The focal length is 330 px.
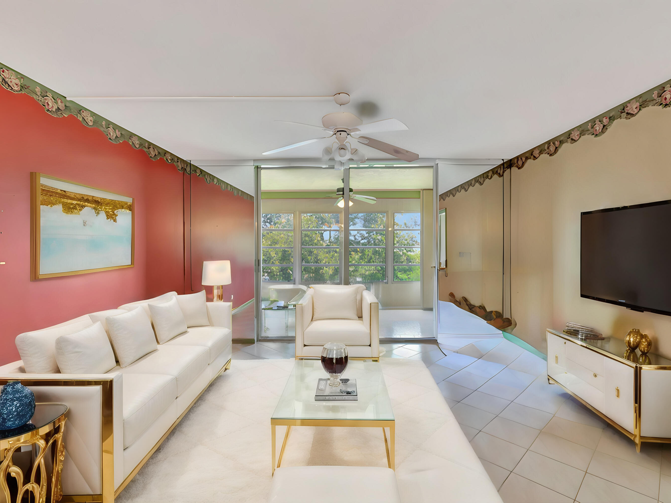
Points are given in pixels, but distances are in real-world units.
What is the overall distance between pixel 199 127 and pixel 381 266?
272 centimetres

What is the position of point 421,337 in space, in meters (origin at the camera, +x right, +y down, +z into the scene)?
(1.16, 1.16, 4.37)

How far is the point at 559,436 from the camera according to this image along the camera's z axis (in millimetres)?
2149

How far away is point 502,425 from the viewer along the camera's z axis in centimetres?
229

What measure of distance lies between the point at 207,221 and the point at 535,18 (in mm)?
4085

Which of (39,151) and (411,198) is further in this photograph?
(411,198)

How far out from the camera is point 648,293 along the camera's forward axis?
2268mm

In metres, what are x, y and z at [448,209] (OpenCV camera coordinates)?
(1.56, -0.58, 4.44)

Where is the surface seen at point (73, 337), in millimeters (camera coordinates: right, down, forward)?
(-1444, 478, 1847)

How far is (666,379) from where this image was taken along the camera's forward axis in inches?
77.5

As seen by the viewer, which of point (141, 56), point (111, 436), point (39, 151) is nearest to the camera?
point (111, 436)

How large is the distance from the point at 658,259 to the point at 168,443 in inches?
138

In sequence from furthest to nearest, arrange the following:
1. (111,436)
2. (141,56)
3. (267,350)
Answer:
(267,350)
(141,56)
(111,436)

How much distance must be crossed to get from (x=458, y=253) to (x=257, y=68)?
3446mm

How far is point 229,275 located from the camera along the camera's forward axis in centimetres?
413

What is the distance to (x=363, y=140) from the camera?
2621 millimetres

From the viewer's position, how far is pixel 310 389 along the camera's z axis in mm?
2107

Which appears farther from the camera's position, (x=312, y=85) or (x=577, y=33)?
(x=312, y=85)

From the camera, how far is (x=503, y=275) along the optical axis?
434 centimetres

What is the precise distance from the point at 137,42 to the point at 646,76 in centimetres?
323

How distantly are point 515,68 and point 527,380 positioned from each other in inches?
106

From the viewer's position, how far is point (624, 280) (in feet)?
8.05

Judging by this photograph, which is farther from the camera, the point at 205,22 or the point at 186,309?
the point at 186,309
